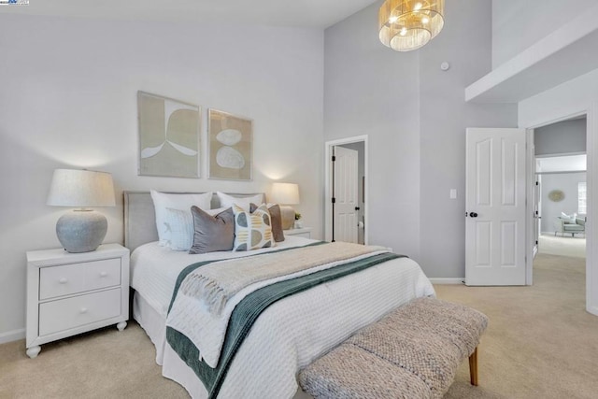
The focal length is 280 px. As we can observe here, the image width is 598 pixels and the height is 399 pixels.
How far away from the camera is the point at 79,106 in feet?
7.52

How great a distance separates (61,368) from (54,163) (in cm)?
149

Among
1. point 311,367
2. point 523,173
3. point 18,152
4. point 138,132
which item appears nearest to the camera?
point 311,367

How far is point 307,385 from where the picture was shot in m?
1.05

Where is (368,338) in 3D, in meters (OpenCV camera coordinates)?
(0.31, 0.63, 1.24)

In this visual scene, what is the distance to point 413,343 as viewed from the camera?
120cm

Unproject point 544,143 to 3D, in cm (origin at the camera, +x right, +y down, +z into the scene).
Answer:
(484, -111, 543)

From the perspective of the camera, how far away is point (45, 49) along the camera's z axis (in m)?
2.16

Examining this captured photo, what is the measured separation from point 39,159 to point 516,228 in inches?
192

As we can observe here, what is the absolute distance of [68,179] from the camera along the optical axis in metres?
1.97

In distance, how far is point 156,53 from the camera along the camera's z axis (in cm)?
271

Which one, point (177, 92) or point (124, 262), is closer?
point (124, 262)

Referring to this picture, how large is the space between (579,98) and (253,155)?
348 cm

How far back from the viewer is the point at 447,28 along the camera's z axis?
3445 millimetres

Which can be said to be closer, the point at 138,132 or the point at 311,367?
the point at 311,367

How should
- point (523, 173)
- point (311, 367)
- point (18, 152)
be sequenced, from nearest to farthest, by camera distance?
point (311, 367) → point (18, 152) → point (523, 173)

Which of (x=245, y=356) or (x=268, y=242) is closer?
(x=245, y=356)

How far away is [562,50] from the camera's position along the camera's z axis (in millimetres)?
2242

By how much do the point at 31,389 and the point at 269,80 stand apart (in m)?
3.57

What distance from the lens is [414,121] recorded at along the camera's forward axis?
350 centimetres

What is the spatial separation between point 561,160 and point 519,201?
20.5 ft

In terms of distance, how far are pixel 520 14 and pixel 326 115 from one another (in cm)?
252

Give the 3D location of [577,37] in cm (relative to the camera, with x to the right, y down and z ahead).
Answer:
(210, -122, 207)
